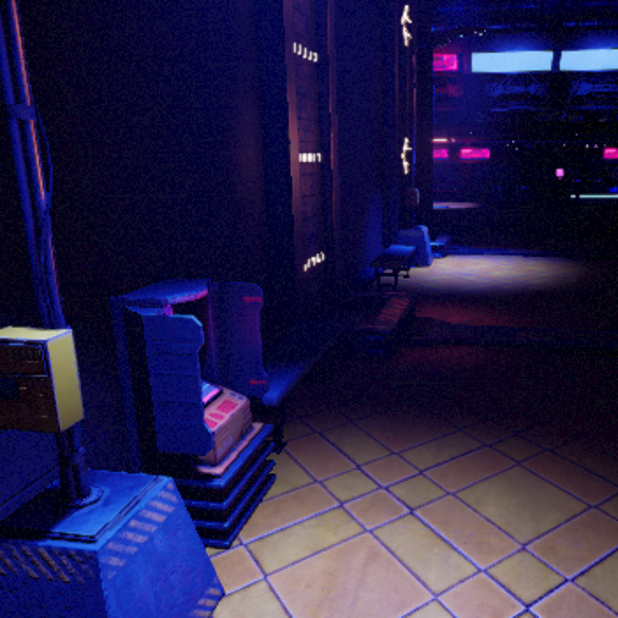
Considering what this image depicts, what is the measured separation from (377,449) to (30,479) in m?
3.02

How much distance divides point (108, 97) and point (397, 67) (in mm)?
12182

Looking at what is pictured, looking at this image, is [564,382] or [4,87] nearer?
[4,87]

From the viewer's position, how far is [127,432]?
185 inches

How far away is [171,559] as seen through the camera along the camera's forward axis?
3.71 meters

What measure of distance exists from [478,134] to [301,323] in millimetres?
41847

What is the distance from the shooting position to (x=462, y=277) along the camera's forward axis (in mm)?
13698

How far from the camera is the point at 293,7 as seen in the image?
28.1 ft

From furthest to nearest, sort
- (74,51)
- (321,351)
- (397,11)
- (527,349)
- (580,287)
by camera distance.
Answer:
(397,11)
(580,287)
(527,349)
(321,351)
(74,51)

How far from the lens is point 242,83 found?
754 cm

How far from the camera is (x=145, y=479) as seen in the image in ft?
12.3

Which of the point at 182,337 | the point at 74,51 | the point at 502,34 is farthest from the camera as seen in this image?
the point at 502,34

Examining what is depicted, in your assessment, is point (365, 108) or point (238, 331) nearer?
point (238, 331)

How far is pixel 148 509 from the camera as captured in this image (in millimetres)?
3586

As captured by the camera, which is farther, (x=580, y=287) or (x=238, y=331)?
(x=580, y=287)

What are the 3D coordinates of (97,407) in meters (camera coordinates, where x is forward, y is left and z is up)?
(5.31, 1.76, -0.84)

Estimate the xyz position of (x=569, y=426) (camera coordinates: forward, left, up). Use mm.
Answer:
(5994, -2956, -1339)

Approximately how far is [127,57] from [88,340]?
2561mm

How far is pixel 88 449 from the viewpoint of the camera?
5.24 meters

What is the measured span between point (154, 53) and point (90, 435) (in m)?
3.61

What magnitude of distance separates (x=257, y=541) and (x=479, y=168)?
152ft

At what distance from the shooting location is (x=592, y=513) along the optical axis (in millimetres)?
4536

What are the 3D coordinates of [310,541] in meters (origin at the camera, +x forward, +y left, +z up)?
(4.61, -0.05, -1.85)
